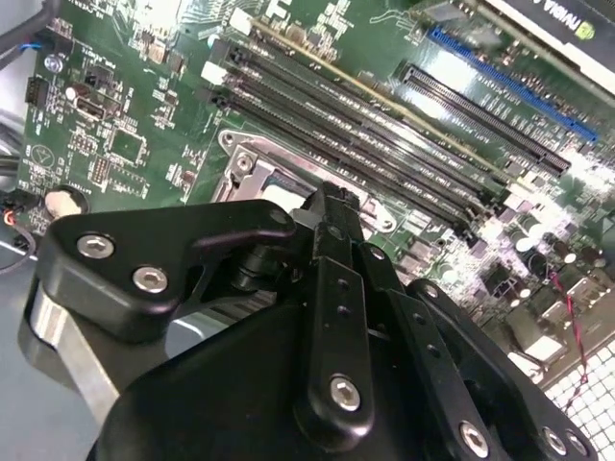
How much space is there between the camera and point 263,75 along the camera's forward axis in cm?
17.1

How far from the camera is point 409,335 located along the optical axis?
0.281 feet

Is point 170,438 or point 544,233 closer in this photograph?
point 170,438

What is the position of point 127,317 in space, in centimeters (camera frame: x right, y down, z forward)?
(-3.0, 1.5, 6.5)

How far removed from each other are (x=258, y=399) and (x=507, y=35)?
0.355 feet

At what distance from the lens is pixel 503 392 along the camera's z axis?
9.0 centimetres

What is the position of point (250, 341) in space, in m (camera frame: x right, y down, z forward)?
(-0.011, 0.021, 0.073)

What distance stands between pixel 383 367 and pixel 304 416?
0.092 ft

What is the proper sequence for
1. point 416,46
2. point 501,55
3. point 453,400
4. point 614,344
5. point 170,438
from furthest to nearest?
1. point 614,344
2. point 416,46
3. point 501,55
4. point 453,400
5. point 170,438

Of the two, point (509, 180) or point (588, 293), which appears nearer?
point (509, 180)

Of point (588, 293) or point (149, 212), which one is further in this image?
point (588, 293)

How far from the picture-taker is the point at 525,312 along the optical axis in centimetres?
21.7

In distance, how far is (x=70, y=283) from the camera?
0.065 m

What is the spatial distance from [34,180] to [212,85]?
0.123 m

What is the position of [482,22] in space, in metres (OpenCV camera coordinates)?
(0.049, -0.057, 0.105)

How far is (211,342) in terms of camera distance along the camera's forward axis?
70 millimetres

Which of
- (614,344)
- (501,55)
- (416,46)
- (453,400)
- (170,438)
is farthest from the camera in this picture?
(614,344)

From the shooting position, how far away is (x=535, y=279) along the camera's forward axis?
0.697ft

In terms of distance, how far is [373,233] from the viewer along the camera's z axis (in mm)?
207

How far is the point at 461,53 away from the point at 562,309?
0.481ft

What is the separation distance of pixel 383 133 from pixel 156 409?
0.515 feet

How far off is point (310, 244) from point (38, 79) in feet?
0.536

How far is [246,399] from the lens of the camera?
62 mm
